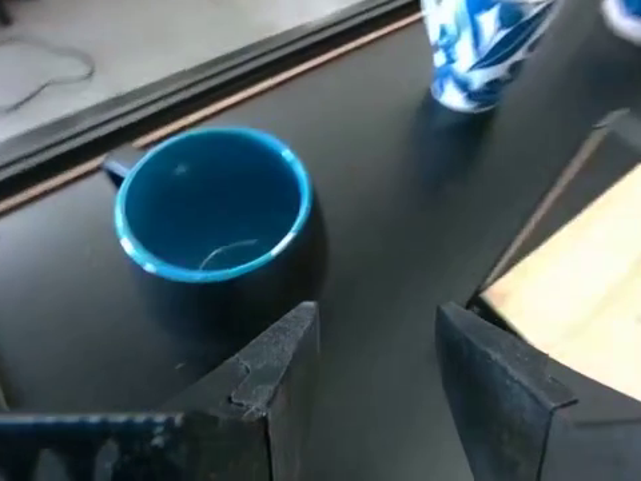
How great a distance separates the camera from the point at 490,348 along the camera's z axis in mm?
77

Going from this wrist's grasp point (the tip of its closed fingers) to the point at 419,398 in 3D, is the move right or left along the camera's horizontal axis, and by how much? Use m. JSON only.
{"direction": "right", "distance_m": 0.044}

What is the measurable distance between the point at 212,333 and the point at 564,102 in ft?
1.190

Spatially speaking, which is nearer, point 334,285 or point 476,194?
point 334,285

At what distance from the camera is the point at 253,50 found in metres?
0.400

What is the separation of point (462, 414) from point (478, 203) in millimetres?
264

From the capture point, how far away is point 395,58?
416 millimetres

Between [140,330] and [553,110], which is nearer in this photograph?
[140,330]

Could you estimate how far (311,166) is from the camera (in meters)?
0.345

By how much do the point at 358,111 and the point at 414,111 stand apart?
0.049 m

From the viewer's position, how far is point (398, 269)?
0.297m

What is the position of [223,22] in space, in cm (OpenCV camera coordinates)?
(-41.4, -93.9, 187.9)

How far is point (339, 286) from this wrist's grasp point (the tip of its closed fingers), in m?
0.182

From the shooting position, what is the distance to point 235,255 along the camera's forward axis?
0.288 m

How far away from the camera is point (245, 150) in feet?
0.738

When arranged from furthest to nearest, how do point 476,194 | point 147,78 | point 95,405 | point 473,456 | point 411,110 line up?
1. point 147,78
2. point 411,110
3. point 476,194
4. point 95,405
5. point 473,456

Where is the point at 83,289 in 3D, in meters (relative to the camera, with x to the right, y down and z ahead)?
(-0.155, 0.032, 0.289)

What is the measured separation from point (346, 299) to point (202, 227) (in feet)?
0.336

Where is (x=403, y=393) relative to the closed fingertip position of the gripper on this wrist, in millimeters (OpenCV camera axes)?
(35, 71, 146)

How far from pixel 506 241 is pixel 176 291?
233mm

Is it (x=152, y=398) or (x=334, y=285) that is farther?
(x=334, y=285)

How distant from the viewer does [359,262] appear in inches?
11.80

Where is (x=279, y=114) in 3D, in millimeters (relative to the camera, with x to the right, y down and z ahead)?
(-35, -109, 376)

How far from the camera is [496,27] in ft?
0.986

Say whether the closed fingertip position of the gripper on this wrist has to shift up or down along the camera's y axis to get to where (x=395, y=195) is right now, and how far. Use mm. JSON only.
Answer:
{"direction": "up", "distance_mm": 54}

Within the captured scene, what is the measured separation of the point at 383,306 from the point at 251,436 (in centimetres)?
23.7

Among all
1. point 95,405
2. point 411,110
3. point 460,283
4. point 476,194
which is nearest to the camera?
point 95,405
